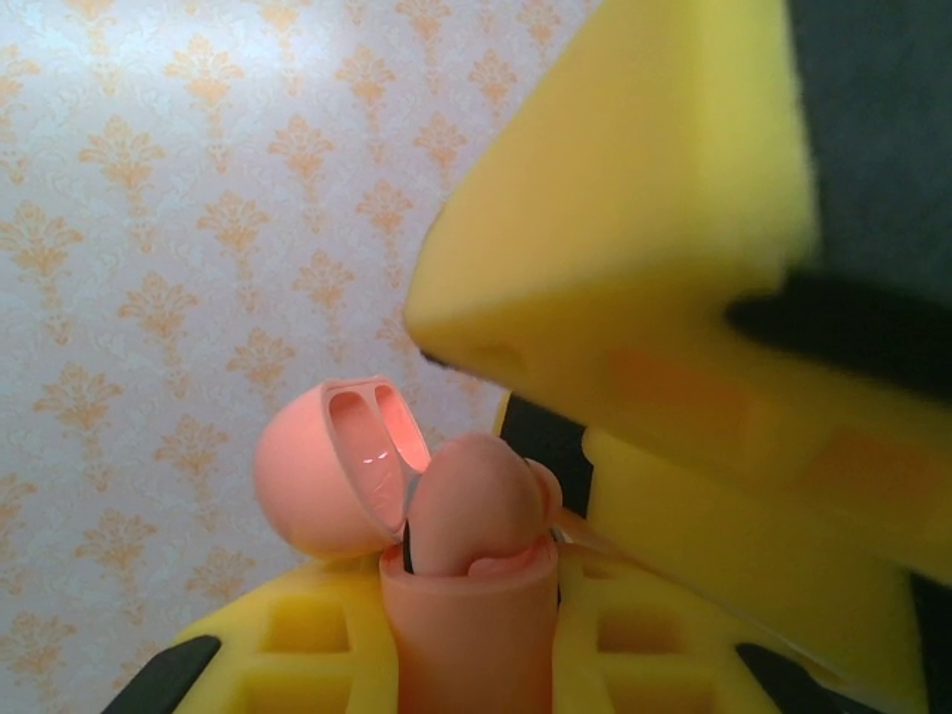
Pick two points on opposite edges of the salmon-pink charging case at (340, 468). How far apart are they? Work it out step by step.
True span ≈ 1.9 cm
Edge pixels: (305, 395), (379, 550)
Apparent span = √((379 − 305)² + (550 − 395)²) = 172 px
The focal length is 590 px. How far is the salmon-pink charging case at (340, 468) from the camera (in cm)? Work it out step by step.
Distance from the camera = focal length × true span / apparent span = 590 × 1.9 / 172 = 6.5 cm
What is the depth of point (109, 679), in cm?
49.4
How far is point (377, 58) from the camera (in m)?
0.55
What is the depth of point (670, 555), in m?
0.08
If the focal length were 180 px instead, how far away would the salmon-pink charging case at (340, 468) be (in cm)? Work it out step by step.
Distance from the camera = focal length × true span / apparent span = 180 × 1.9 / 172 = 2.0 cm
